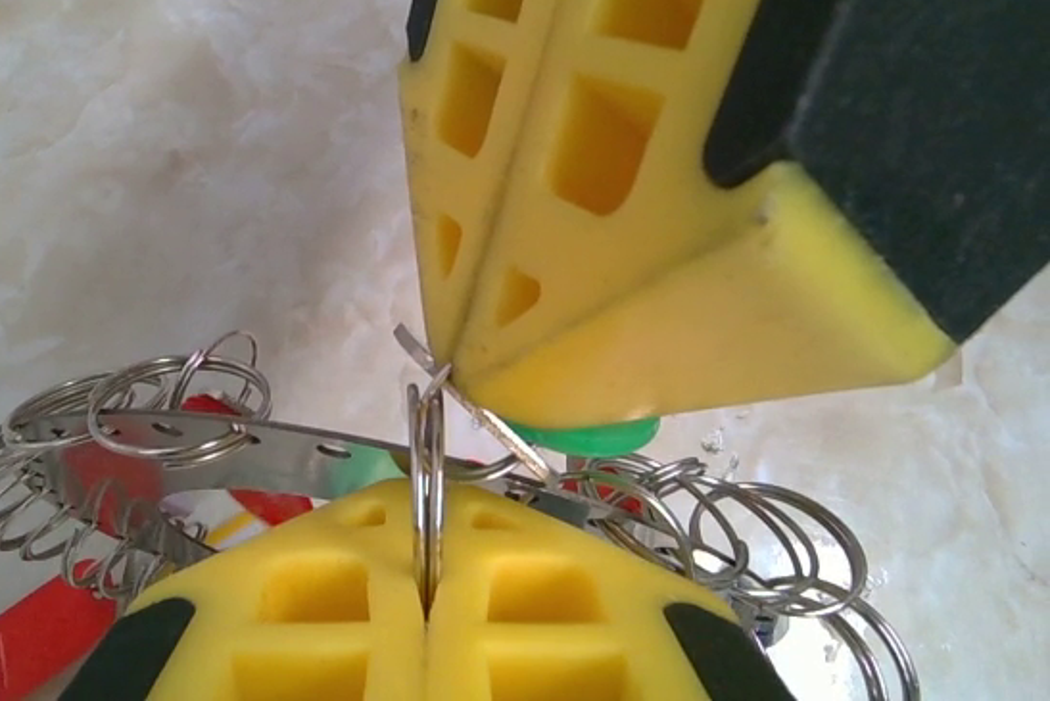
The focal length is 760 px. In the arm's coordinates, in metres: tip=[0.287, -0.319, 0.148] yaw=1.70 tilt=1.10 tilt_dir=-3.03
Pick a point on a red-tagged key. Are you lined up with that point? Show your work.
Red-tagged key: pixel (41, 634)
Going straight down, the gripper lands at: (429, 522)
Gap right in the image ≈ -0.094 m
Gap up in the image ≈ 0.006 m, after correcting for the viewing angle (in raw pixels, the point is below the landing spot)
Image right, in the arm's axes = (cos(yaw), sin(yaw)) = (cos(1.70), sin(1.70)) = (-0.129, 0.992)
Image up, in the arm's axes = (-sin(yaw), cos(yaw)) = (-0.992, -0.129)
Move = gap right × image right + gap up × image up = -0.094 × (-0.129, 0.992) + 0.006 × (-0.992, -0.129) = (0.006, -0.094) m
Target = tip + move = (0.287, -0.319) + (0.006, -0.094) = (0.293, -0.413) m
Distance to move = √(0.006² + (-0.094)²) = 0.094 m
Lined up (within 0.02 m)? 0.094 ≥ 0.02, so no
